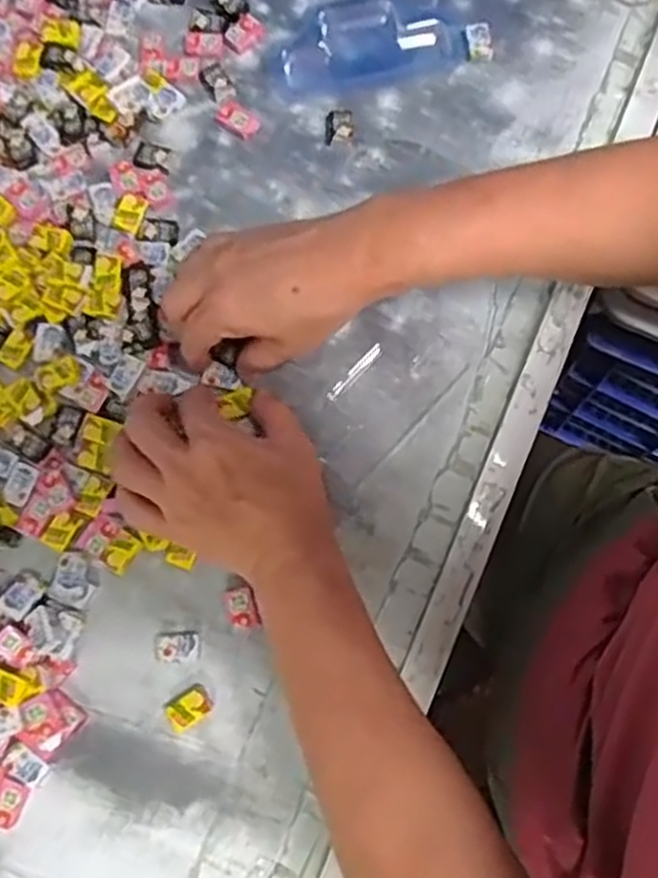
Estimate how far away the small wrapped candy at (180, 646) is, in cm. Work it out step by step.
Endpoints: (154, 646), (200, 646)
True span ≈ 2.9 cm
Apparent span = 200 − 154 = 46 px
Focal length ≈ 760 px
Distance = focal length × true span / apparent span = 760 × 2.9 / 46 = 47.9 cm
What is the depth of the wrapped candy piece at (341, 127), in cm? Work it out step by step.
Endpoints: (330, 110), (330, 145)
True span ≈ 2.5 cm
Apparent span = 145 − 110 = 35 px
Distance = focal length × true span / apparent span = 760 × 2.5 / 35 = 54.3 cm
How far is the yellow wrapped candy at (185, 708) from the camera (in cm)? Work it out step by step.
Endpoints: (167, 721), (209, 696)
True span ≈ 3.0 cm
Apparent span = √((209 − 167)² + (721 − 696)²) = 49 px
Distance = focal length × true span / apparent span = 760 × 3.0 / 49 = 46.5 cm
